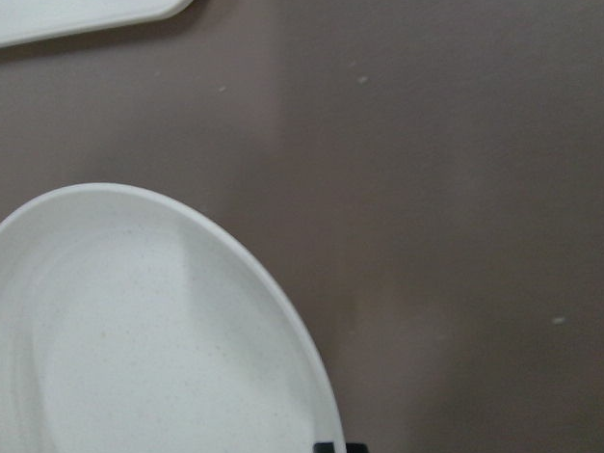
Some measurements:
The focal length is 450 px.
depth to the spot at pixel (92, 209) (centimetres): 18.9
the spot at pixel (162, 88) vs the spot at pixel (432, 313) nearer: spot at pixel (432, 313)
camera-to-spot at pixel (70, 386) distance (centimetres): 21.0
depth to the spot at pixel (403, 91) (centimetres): 20.7
